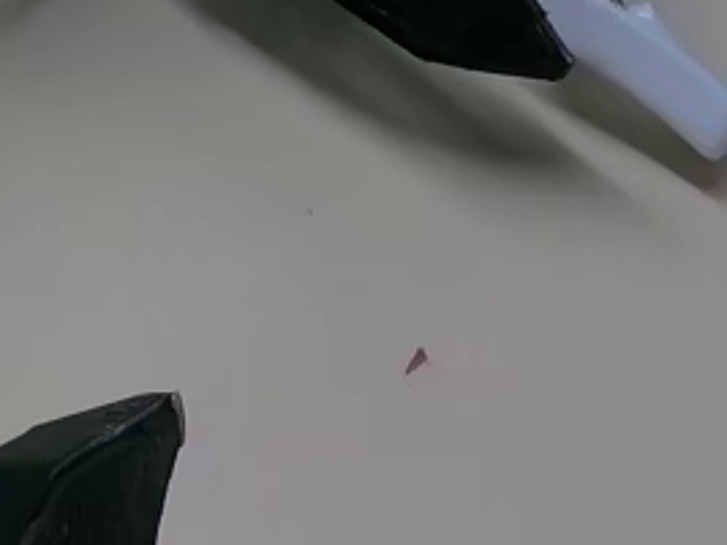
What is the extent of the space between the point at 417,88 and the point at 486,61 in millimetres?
26

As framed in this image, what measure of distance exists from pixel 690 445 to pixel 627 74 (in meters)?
0.085

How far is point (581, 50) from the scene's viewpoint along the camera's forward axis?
23.9 cm

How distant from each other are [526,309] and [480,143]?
0.046 m

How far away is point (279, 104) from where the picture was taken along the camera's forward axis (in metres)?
0.255

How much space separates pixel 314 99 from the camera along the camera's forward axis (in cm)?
25.6

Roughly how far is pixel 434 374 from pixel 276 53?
98 mm

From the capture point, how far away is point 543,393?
20.7 centimetres

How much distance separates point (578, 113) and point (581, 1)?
0.026 metres

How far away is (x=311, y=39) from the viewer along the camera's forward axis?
268mm

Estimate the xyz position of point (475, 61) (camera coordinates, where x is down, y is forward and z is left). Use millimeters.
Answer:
(-46, 237, -25)

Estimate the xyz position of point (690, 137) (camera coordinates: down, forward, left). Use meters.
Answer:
(-0.030, 0.235, -0.072)

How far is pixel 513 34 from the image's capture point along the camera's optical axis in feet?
0.749

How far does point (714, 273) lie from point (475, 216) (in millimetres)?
53

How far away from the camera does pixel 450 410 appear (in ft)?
0.674

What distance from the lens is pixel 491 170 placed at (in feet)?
0.795

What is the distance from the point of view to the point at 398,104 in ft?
0.836

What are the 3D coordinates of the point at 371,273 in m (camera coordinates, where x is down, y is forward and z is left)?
(0.000, 0.226, -0.002)
